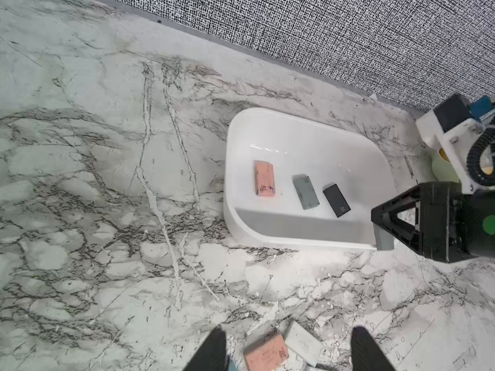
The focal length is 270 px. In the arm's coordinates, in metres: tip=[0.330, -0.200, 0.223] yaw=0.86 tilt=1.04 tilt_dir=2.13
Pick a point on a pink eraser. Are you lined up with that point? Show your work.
Pink eraser: at (264, 358)
Going straight down, the gripper lands at: (190, 342)
Gap right in the image: about 0.074 m
Gap up in the image: about -0.014 m
Image right, in the arm's axes = (cos(yaw), sin(yaw)) = (cos(0.86), sin(0.86)) = (0.652, 0.758)
Image up, in the arm's axes = (-sin(yaw), cos(yaw)) = (-0.758, 0.652)
Move = gap right * image right + gap up * image up = 0.074 * (0.652, 0.758) + (-0.014) * (-0.758, 0.652) = (0.059, 0.047) m
Target = tip + move = (0.330, -0.200) + (0.059, 0.047) = (0.389, -0.153) m
Length of the move = sqrt(0.059^2 + 0.047^2) = 0.075 m
Lined up (within 0.02 m)? 0.075 >= 0.02, so no
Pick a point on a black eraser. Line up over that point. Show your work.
Black eraser: at (330, 191)
Going straight down, the gripper lands at: (190, 342)
Gap right in the image: about 0.170 m
Gap up in the image: about 0.184 m
Image right, in the arm's axes = (cos(yaw), sin(yaw)) = (cos(0.86), sin(0.86)) = (0.652, 0.758)
Image up, in the arm's axes = (-sin(yaw), cos(yaw)) = (-0.758, 0.652)
Move = gap right * image right + gap up * image up = 0.170 * (0.652, 0.758) + 0.184 * (-0.758, 0.652) = (-0.029, 0.249) m
Target = tip + move = (0.330, -0.200) + (-0.029, 0.249) = (0.301, 0.049) m
Length of the move = sqrt((-0.029)^2 + 0.249^2) = 0.251 m
Lined up to begin with (within 0.02 m)? 0.251 >= 0.02, so no
